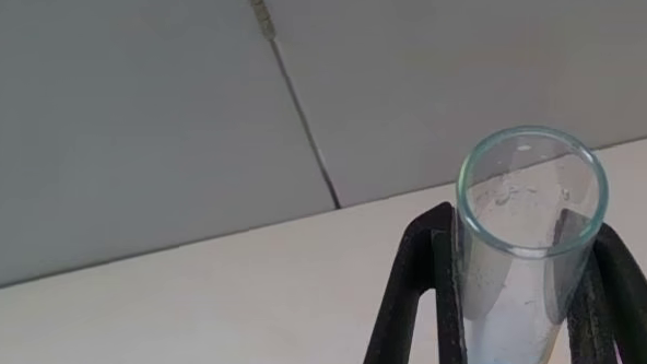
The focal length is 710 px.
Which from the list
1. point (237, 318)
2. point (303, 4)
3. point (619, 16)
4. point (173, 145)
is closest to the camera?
point (303, 4)

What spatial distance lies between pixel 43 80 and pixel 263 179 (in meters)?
0.133

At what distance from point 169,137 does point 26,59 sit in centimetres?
7.9

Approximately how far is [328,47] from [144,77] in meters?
0.090

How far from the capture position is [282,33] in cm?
35.7

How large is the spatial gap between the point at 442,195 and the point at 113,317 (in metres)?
0.227

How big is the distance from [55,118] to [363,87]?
0.514 ft

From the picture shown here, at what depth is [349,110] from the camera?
407mm

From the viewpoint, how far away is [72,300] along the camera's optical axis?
0.491m

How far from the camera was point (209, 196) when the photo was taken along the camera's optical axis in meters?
0.455

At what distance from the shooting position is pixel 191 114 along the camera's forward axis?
1.299 feet

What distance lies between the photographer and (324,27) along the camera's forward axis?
1.172ft

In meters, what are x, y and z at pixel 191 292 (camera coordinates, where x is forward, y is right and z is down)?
(0.473, -0.083, 0.072)

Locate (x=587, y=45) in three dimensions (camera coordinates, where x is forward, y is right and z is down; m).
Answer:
(0.387, 0.149, -0.078)

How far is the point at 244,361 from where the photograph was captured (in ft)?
1.431

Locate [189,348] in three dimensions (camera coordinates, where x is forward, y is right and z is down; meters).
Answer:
(0.450, -0.081, 0.104)

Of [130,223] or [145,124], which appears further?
[130,223]

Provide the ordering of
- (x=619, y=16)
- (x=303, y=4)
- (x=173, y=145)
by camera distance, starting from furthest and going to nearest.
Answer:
(x=173, y=145), (x=619, y=16), (x=303, y=4)

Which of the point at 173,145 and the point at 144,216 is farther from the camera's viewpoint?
the point at 144,216

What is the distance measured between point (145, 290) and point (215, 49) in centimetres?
19.1

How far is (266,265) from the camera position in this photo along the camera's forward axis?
0.472 metres

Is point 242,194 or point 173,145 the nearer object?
point 173,145

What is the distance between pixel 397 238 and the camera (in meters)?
0.460
